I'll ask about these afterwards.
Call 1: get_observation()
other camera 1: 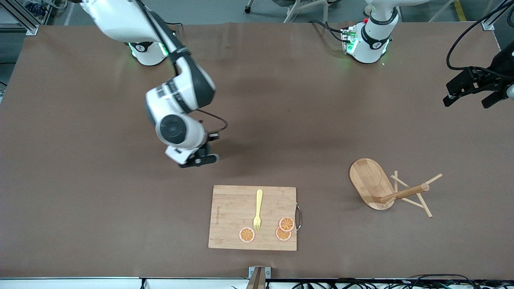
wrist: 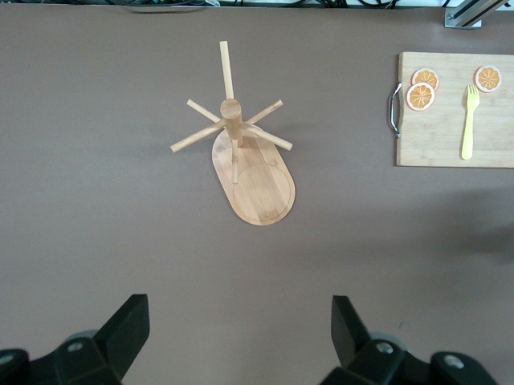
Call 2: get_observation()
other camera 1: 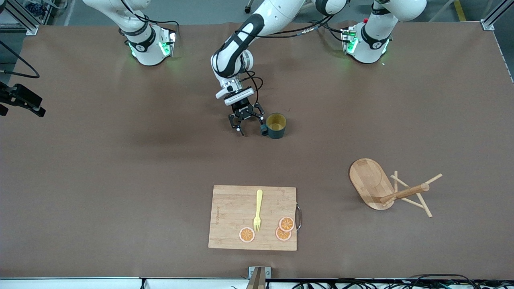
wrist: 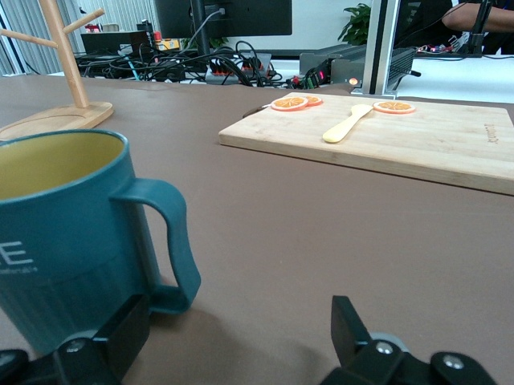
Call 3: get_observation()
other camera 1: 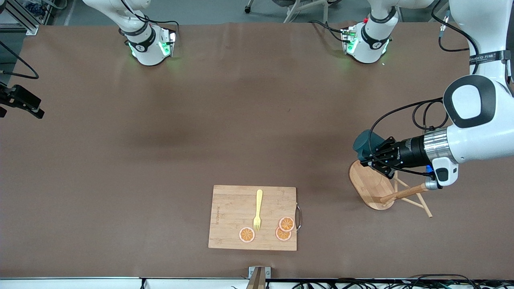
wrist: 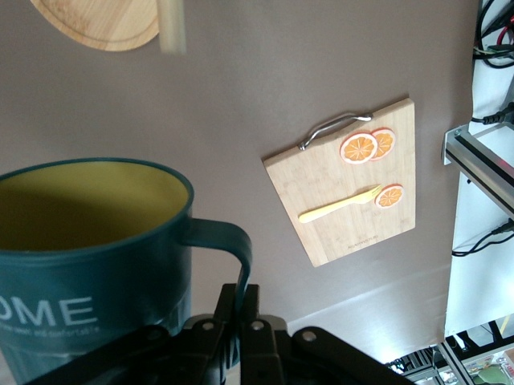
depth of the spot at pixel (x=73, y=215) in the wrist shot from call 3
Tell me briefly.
Approximately 15.6 centimetres.

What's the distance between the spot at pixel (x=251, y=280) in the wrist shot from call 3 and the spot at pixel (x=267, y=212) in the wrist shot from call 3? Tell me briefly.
Just about 21.8 centimetres.

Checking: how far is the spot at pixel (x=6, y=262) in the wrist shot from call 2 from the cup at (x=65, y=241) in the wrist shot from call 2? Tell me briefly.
I'd say 2.2 centimetres.

